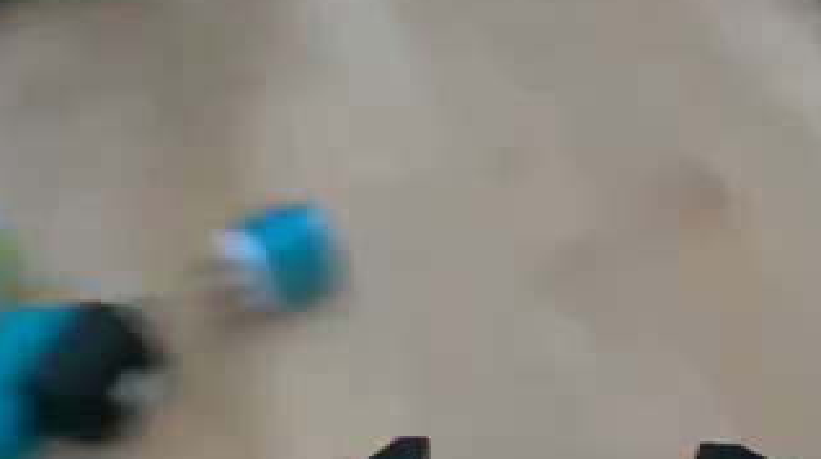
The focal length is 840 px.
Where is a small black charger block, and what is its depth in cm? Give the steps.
Position in the image: (91, 377)
Endpoints: (52, 434), (141, 317)
Apparent size = √((141 − 52)² + (434 − 317)²) = 147 px
Real size ≈ 4.7 cm
Distance from the camera = focal length × real size ÷ apparent size = 840 × 4.7 ÷ 147 = 26.9 cm
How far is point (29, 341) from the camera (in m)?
0.30
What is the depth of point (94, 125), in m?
0.43
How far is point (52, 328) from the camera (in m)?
0.30
